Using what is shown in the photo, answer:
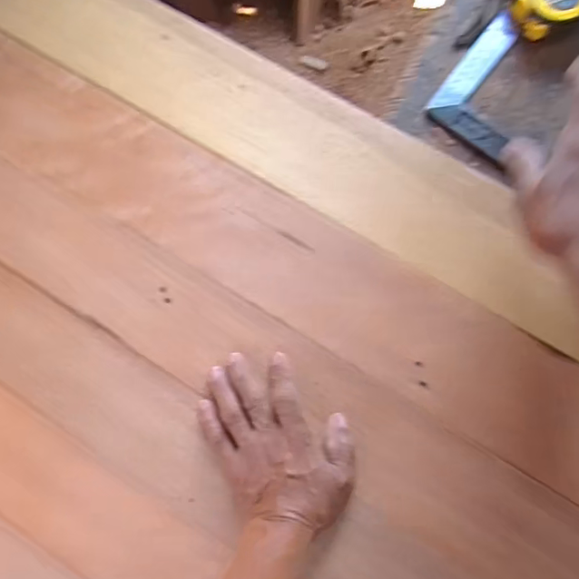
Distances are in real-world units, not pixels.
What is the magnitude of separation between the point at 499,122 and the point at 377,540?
1.377ft

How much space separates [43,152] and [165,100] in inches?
5.85

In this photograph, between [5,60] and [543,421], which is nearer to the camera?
[543,421]

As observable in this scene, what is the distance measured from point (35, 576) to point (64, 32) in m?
0.581

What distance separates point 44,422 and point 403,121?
48.9 centimetres

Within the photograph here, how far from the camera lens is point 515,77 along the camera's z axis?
21.38 inches

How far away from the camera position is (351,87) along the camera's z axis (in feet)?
3.019

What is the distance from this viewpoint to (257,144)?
0.564m

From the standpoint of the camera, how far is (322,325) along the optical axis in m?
0.533

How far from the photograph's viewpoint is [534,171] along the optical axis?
417 mm

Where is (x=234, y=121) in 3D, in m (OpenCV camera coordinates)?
(-0.057, -0.175, 0.566)

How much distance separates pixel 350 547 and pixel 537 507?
0.174 meters

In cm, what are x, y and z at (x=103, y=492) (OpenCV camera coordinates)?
(-19.1, 20.8, 56.0)

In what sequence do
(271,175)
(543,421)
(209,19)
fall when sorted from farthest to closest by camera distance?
1. (209,19)
2. (271,175)
3. (543,421)

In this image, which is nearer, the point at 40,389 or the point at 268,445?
the point at 268,445

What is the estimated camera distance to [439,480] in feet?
1.639

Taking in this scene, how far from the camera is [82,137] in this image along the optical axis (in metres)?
0.595

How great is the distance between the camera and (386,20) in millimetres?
977

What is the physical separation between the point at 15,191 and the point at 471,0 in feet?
1.708

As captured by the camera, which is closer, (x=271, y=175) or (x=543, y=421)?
(x=543, y=421)

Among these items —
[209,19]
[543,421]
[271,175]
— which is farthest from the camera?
[209,19]

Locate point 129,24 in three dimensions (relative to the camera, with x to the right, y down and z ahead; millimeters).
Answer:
(-172, -285, 593)

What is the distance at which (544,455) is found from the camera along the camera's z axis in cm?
48.6
